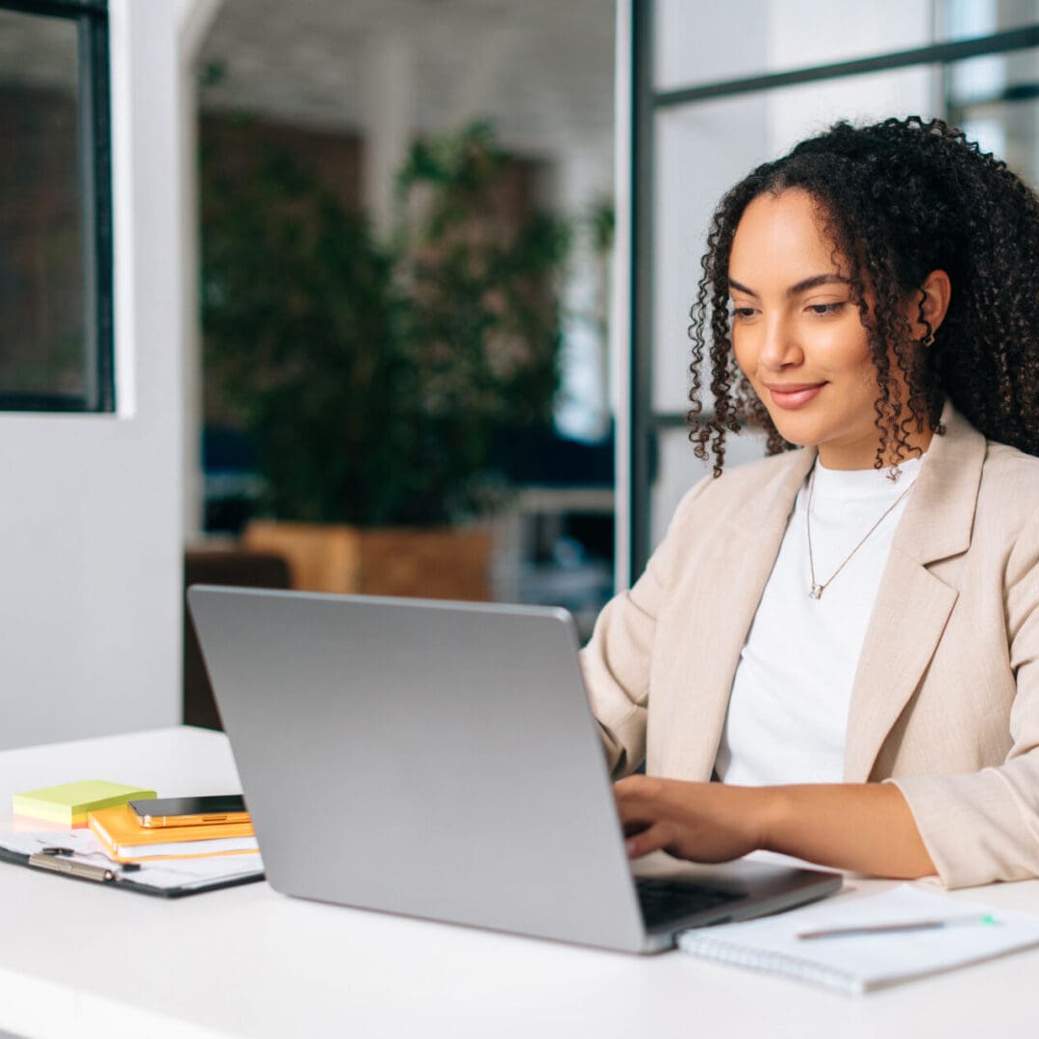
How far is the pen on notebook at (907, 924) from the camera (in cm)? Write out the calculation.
Edge pixels: (795, 936), (995, 918)
Physical size across the line of sight ≈ 13.5 cm
Apparent size = √((995 − 795)² + (936 − 918)²) = 201 px
Focal length ≈ 1580 px
Distance from the camera = focal length × physical size ÷ apparent size = 1580 × 13.5 ÷ 201 = 106.1 cm
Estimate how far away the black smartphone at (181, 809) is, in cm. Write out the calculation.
Edge pixels: (134, 814), (246, 808)
Physical size across the line of sight ≈ 9.6 cm
Apparent size = √((246 − 134)² + (814 − 808)²) = 112 px
Distance from the camera = focal length × physical size ÷ apparent size = 1580 × 9.6 ÷ 112 = 135.4 cm
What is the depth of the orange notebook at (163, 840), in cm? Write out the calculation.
Edge pixels: (89, 829), (258, 848)
Physical size across the line of sight ≈ 14.3 cm
Apparent size = √((258 − 89)² + (848 − 829)²) = 170 px
Distance from the camera = focal length × physical size ÷ apparent size = 1580 × 14.3 ÷ 170 = 132.9 cm
